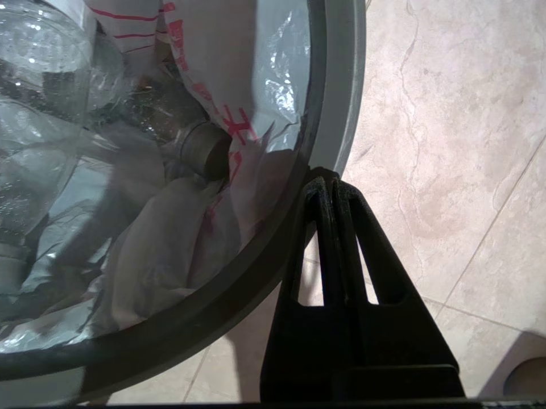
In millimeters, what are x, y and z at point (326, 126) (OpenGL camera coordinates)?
(20, 29, -136)

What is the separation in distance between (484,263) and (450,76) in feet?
0.92

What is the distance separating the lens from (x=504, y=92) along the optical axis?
0.42m

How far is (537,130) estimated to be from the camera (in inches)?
17.64

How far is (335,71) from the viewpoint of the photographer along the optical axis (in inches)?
5.36

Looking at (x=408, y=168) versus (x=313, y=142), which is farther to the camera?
(x=408, y=168)

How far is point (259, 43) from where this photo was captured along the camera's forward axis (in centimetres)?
13.0

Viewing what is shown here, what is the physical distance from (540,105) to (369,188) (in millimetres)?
245

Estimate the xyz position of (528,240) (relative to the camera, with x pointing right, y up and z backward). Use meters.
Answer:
(0.380, -0.053, -0.509)

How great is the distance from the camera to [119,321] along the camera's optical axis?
0.458 feet

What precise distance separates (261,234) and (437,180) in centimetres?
38.4

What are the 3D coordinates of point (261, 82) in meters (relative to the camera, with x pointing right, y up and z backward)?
(-0.004, 0.044, -0.132)

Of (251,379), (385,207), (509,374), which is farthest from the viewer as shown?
(509,374)

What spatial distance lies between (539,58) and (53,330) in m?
0.54

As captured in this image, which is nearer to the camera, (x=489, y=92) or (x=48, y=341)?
(x=48, y=341)

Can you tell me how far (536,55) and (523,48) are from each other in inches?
0.89

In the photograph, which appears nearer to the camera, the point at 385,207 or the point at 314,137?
the point at 314,137

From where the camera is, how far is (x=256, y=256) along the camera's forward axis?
136 millimetres

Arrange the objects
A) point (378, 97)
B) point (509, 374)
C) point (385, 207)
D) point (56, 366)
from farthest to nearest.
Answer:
point (509, 374)
point (385, 207)
point (378, 97)
point (56, 366)

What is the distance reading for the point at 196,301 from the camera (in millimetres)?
137

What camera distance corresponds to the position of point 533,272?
1.741 feet

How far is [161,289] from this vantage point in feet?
0.47

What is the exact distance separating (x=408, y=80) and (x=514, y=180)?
0.22 meters
